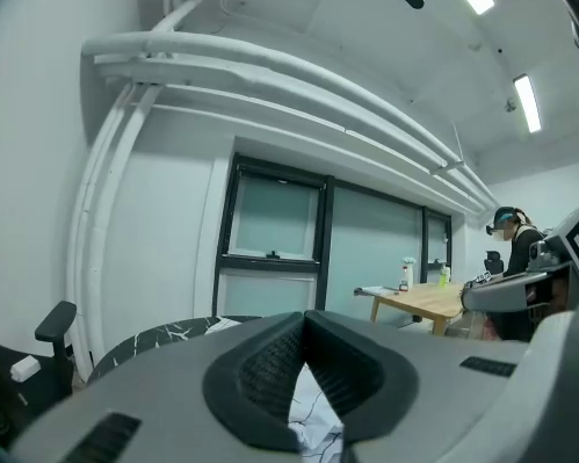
**Question:** What's the camera depth reading for point (153, 121) in cm? Just the number.
**Answer:** 92

**Question:** What's the depth to point (229, 201) in cm? Just the number.
**Answer:** 133

**Question:** If I'm looking through this camera, how far away is point (214, 306) in cm? Just the number.
**Answer:** 126

**Question:** I need to know which is nearer the camera, point (383, 207) or point (234, 299).
**Answer:** point (234, 299)

**Question:** distance camera point (301, 266)
Give it in cm. Just the number.
**Answer:** 151

**Question:** Find the distance between point (301, 266) and point (214, 306). Give it in cm. Just the number.
**Answer:** 78

